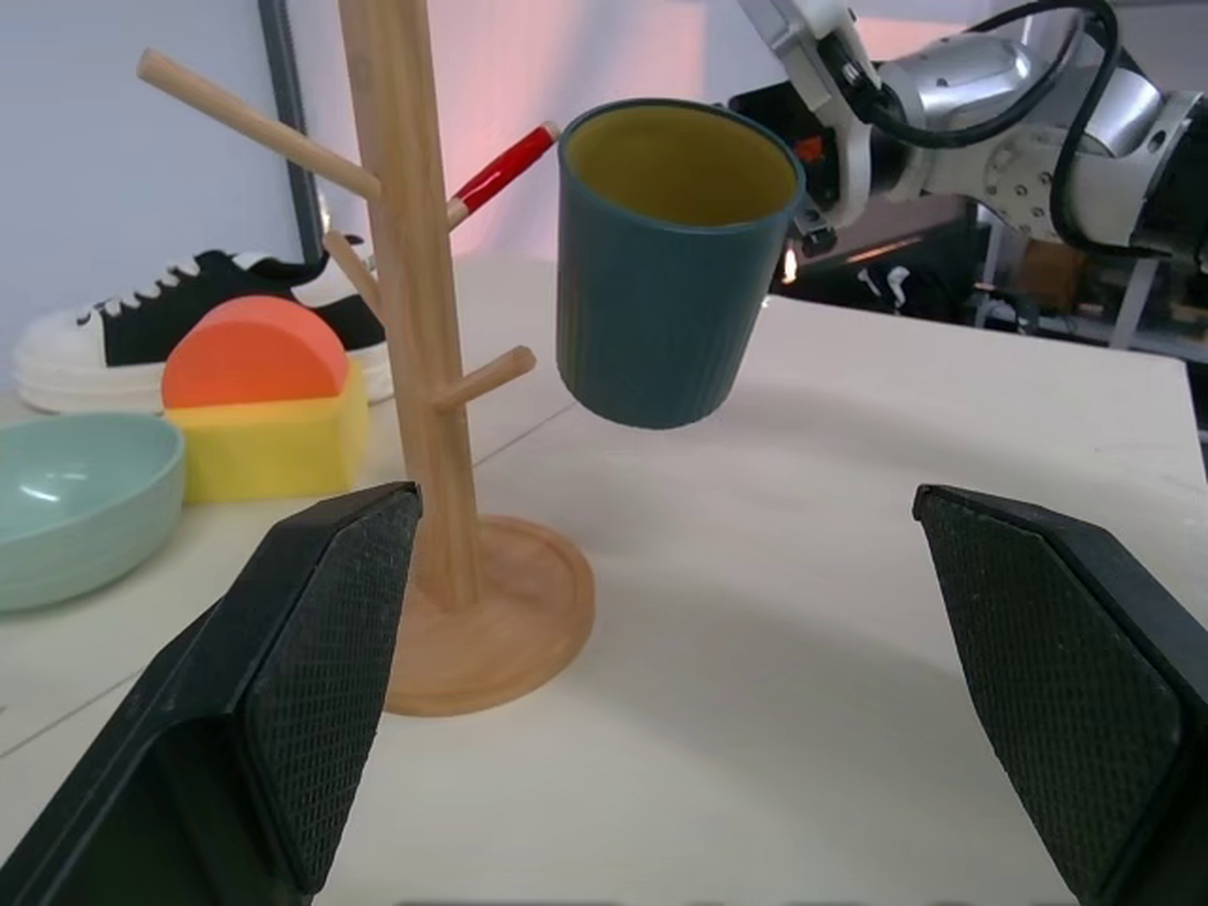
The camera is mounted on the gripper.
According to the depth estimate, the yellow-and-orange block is 42.9 centimeters from the camera.
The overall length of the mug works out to 11.6 centimeters.
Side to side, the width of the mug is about 7.3 centimeters.
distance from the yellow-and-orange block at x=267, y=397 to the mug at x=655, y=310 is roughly 27.9 centimeters
